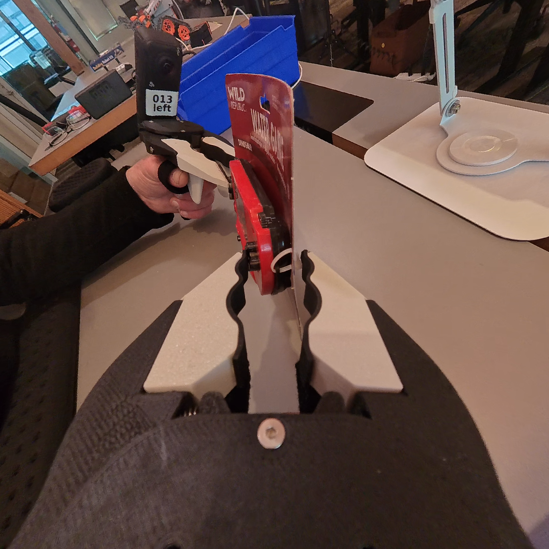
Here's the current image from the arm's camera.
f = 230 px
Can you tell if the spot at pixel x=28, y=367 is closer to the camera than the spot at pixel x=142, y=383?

No.

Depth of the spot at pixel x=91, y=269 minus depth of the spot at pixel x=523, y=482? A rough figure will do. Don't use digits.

Two hundred fifty millimetres.

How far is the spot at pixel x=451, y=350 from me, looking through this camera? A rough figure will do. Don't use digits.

One hundred eighty-eight millimetres.

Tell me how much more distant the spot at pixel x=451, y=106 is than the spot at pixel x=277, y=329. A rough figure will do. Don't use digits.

Forty-two millimetres.

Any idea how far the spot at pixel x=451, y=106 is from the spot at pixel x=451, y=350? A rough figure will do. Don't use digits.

Three hundred five millimetres.

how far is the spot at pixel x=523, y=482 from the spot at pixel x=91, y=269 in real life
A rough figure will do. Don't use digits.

Five hundred forty-seven millimetres.

